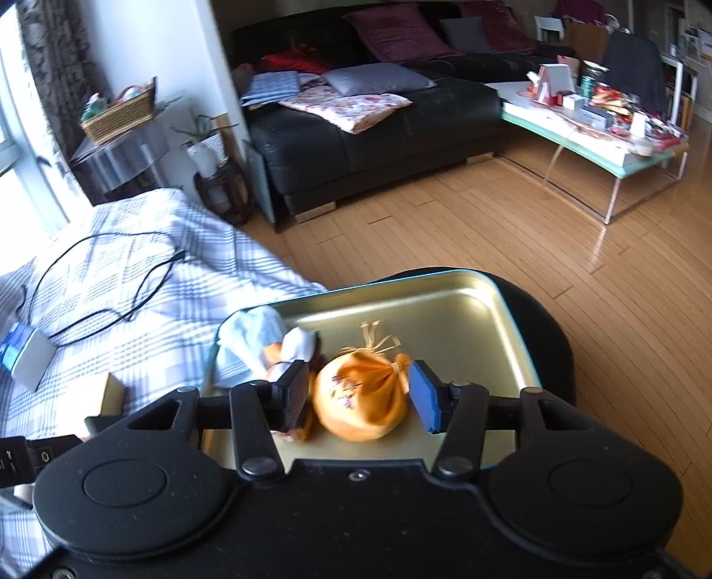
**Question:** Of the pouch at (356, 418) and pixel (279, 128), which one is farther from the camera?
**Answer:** pixel (279, 128)

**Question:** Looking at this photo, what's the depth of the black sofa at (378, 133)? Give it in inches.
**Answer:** 41.7

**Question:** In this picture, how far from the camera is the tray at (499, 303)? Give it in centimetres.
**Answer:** 31.5

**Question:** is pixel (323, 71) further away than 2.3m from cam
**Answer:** nope

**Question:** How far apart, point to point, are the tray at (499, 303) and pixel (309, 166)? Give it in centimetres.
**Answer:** 89.9

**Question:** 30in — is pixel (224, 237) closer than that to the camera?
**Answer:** yep

